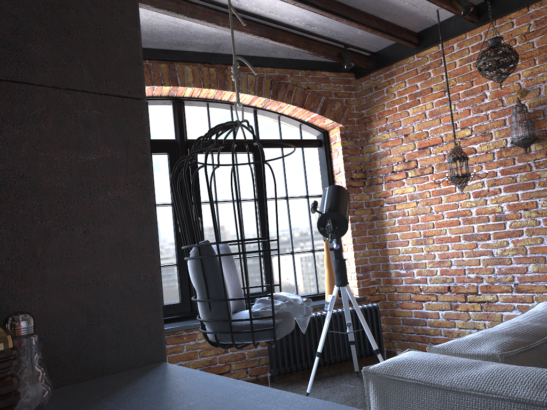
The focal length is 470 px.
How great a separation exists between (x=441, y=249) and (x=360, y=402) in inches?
60.3

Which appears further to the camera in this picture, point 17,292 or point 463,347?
point 463,347

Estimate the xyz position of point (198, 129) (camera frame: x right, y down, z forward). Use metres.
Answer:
(-6.70, -7.02, 42.28)

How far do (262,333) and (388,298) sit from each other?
2.42m

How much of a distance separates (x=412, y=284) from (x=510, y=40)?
209 cm

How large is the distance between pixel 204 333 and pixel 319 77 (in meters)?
2.84

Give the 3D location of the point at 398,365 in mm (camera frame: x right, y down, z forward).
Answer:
(363, 458, 1372)

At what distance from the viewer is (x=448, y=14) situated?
12.3ft

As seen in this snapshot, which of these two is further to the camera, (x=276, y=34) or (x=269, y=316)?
(x=276, y=34)

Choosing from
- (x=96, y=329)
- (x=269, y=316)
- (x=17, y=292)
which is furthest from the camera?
(x=269, y=316)

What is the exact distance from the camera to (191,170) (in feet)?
13.5

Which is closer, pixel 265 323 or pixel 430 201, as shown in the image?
pixel 265 323

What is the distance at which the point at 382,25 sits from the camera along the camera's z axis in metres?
3.68

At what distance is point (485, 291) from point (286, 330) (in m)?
2.09

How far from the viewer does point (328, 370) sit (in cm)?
389

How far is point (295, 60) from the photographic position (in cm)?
431

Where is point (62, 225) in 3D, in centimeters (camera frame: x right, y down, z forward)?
(-35, 3, 79)

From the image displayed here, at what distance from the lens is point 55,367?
76 cm

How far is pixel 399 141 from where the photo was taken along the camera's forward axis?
4.22m

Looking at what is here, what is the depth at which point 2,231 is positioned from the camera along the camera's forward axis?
0.74 meters

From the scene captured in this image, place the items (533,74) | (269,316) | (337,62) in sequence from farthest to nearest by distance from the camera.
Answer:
(337,62) > (533,74) > (269,316)

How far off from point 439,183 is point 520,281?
0.92 metres

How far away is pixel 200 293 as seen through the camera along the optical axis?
230cm
